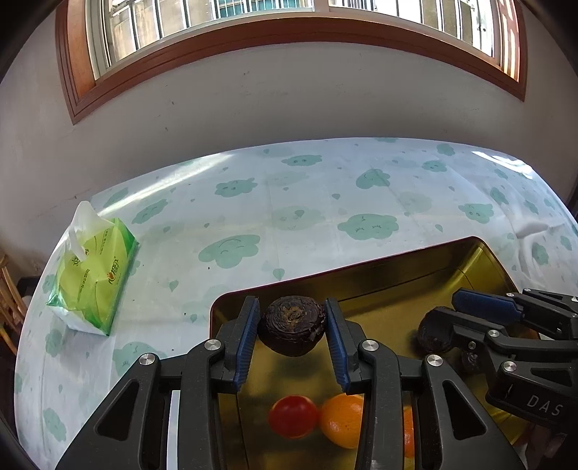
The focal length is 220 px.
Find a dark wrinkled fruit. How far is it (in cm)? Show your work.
Position in the image: (292, 325)
Opposite edges: (267, 307), (318, 341)
Apparent size = √((318 - 267)² + (341 - 307)²) = 61 px
Actual size ≈ 3.1 cm
Depth = focal length × actual size / apparent size = 220 × 3.1 / 61 = 11.2 cm
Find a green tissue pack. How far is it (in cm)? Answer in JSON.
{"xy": [99, 247], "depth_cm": 18.1}
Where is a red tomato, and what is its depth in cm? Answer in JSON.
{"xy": [293, 415], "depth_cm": 10.3}
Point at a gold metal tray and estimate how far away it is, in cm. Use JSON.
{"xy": [386, 294], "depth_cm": 18.0}
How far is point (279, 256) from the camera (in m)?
0.223
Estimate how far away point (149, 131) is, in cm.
44.7
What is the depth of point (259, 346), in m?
0.162
